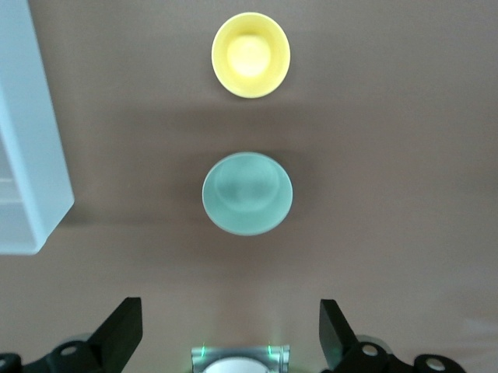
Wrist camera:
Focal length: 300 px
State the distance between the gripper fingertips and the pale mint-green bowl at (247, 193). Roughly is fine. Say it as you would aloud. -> two hundred ninety-one millimetres
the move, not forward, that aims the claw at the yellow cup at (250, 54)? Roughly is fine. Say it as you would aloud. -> nine millimetres right, two hundred five millimetres up
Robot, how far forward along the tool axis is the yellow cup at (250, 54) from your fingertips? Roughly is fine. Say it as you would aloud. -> two hundred twelve millimetres
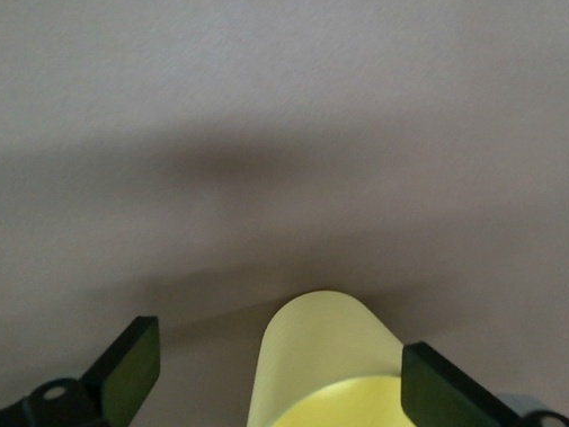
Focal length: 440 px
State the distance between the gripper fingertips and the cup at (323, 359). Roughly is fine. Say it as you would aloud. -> twenty-eight millimetres
